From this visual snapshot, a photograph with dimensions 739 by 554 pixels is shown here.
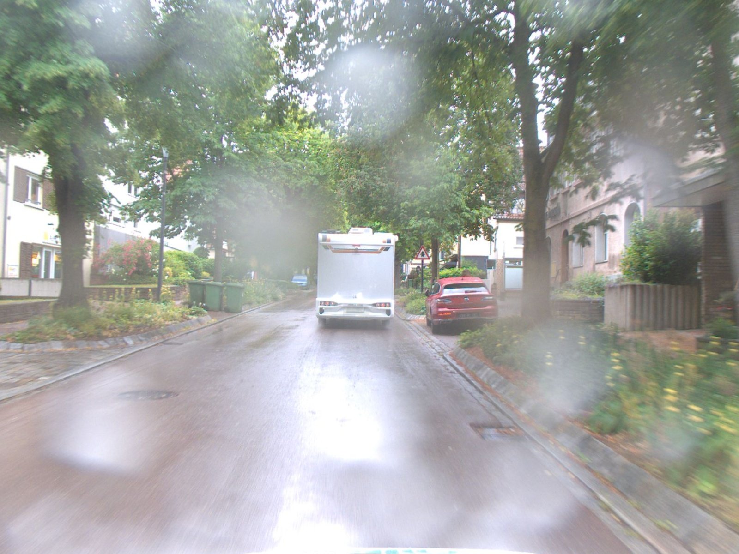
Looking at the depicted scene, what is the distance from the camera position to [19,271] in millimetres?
30343

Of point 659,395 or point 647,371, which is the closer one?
point 659,395

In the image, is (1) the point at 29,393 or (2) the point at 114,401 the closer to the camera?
(2) the point at 114,401

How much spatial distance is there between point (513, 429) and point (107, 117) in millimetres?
16077

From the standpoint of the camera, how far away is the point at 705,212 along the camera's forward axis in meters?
19.2

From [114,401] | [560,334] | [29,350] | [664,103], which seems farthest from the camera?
[29,350]

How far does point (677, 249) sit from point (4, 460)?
56.9ft

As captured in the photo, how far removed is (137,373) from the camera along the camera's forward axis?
11606 mm

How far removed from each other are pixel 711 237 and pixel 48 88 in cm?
1572

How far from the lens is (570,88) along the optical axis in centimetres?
1240

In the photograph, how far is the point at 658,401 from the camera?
6165 mm

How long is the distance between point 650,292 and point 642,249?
1497 millimetres

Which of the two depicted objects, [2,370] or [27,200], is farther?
[27,200]

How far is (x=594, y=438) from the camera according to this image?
680cm

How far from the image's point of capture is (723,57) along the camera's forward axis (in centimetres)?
650

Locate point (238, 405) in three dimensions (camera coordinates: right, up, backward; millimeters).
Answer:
(-1538, -1435, -8757)

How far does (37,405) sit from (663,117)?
31.6ft

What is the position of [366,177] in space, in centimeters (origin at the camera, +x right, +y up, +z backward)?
(-11, 400, -3157)

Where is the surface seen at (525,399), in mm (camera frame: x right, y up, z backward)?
(1885, -1409, -9022)

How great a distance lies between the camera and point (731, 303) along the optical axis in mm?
16447

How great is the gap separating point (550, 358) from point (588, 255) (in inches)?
872

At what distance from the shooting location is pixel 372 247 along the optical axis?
2096 centimetres

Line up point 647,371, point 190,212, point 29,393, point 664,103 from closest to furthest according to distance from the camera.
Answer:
1. point 647,371
2. point 29,393
3. point 664,103
4. point 190,212
